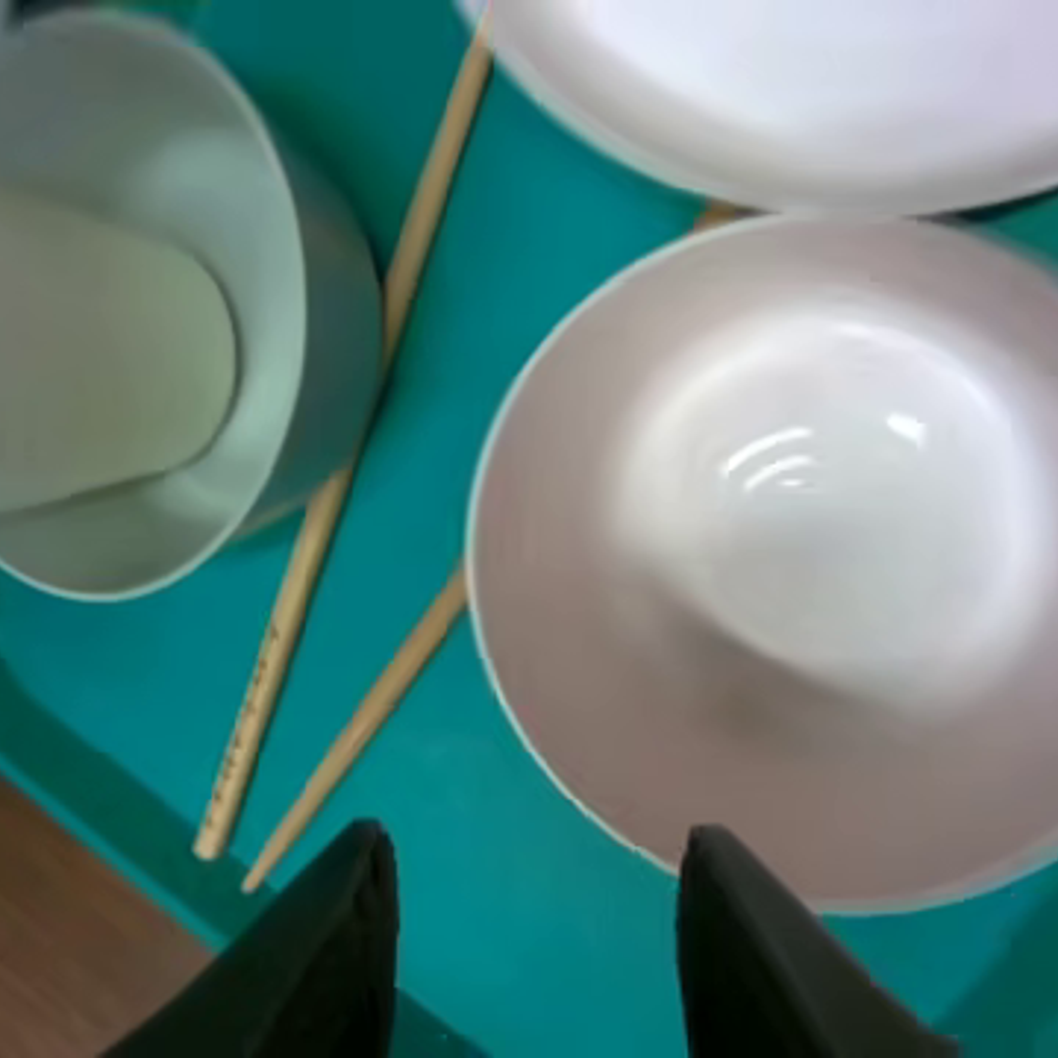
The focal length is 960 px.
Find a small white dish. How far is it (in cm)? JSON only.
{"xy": [850, 545], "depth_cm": 18.9}
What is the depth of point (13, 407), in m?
0.171
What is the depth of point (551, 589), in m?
0.187
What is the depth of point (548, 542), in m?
0.184
